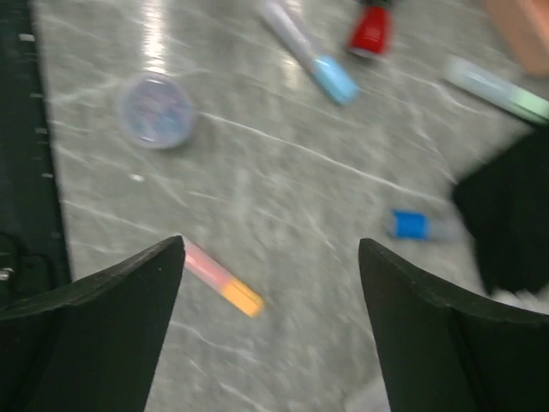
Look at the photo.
> To slide the green highlighter at (461, 73) away from the blue highlighter at (277, 16), which way should I push it, right or left, from the camera's view?
right
> If this photo were mirrored horizontally, would the green highlighter at (461, 73) appear to the left or right of the blue highlighter at (277, 16)?
left
> To approach the small labelled bottle at (407, 225) from its side facing away from the gripper, should you come in from the right or left, in the camera's view?
right
> With pixel rows counted downward from the top edge, which has the smaller row number, the orange highlighter at (207, 269) or the blue highlighter at (277, 16)?
the blue highlighter
> If a tape measure were stretched from the small labelled bottle at (407, 225) to the orange highlighter at (207, 269), which way would it unroll in the image, left or right?
left
